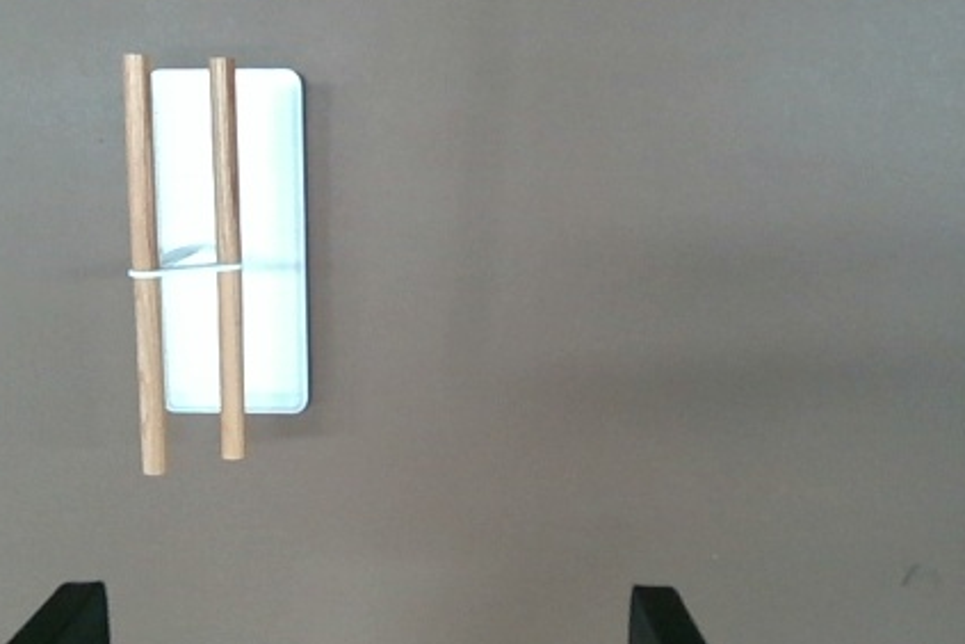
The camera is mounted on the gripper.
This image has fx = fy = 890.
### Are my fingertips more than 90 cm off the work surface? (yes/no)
No

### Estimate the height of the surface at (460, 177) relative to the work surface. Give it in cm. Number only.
0.0

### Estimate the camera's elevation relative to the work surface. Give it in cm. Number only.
62.3

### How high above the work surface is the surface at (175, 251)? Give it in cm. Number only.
1.6

